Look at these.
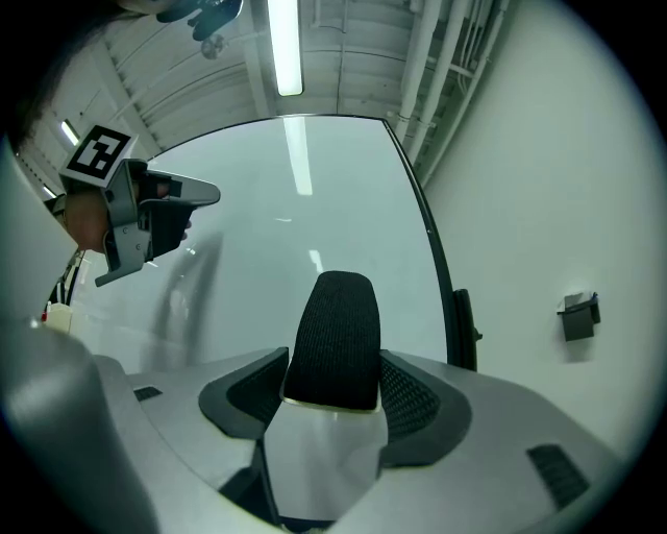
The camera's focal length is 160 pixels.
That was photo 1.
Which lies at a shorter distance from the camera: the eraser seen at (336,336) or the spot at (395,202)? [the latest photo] The eraser seen at (336,336)
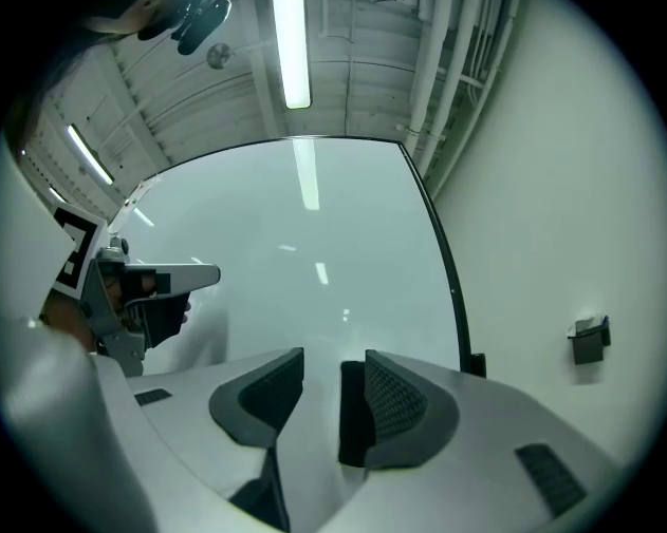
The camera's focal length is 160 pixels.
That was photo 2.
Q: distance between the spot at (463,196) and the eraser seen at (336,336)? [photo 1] 151cm
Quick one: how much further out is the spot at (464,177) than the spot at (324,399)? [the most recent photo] 89cm
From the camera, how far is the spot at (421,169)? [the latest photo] 119cm
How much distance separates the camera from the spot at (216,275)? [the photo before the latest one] 17cm
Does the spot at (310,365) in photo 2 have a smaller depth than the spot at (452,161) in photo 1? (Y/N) Y
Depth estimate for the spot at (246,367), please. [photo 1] 7cm
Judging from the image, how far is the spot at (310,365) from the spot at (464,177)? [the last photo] 169cm
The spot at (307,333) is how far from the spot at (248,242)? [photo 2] 18cm
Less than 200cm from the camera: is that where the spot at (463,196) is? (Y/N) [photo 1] Y
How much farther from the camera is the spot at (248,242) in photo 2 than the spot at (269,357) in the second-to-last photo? 16cm
